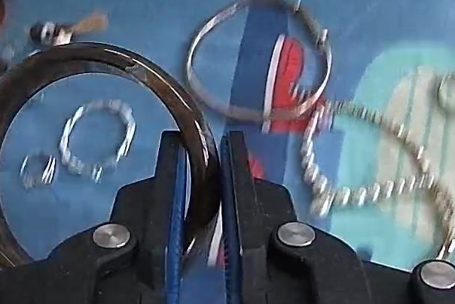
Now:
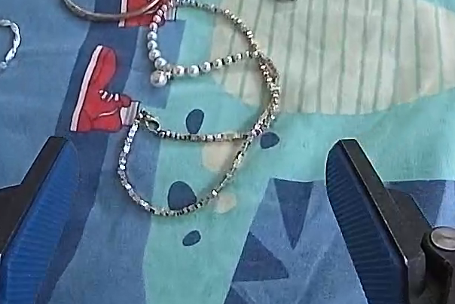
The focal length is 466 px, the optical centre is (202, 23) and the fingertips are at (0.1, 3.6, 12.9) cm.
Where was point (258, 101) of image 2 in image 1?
[431, 238]
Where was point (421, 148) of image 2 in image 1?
out of view
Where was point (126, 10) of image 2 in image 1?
[271, 108]
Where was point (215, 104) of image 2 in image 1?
[384, 239]
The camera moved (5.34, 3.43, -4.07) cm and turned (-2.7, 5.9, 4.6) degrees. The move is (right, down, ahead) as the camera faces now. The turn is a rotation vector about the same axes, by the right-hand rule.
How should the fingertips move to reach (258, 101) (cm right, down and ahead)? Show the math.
In image 1: (431, 238)
Lens distortion: too large to triangulate
Depth by eye ≈ 20.0 cm
Right of the camera = (x − centre x) × depth / focal length = (258 − 202) × 20.0 / 466 = 2.4 cm
Down from the camera = (y − centre y) × depth / focal length = (101 − 23) × 20.0 / 466 = 3.3 cm
Offset = (right, down, depth) − fingertips = (2.4, 3.3, 20.0) − (0.1, 3.6, 12.9) = (2.3, -0.3, 7.1) cm
If I closed now, would that point be between the fingertips? no
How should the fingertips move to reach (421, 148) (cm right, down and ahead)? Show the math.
In image 1: out of view, so can't triangulate
Depth by eye ≈ 16.7 cm
Right of the camera ≈ 8.8 cm
Down from the camera ≈ 5.0 cm
Offset = (right, down, depth) − fingertips = (8.8, 5.0, 16.7) − (0.1, 3.6, 12.9) = (8.7, 1.4, 3.8) cm
If I closed now, would that point be between the fingertips? no
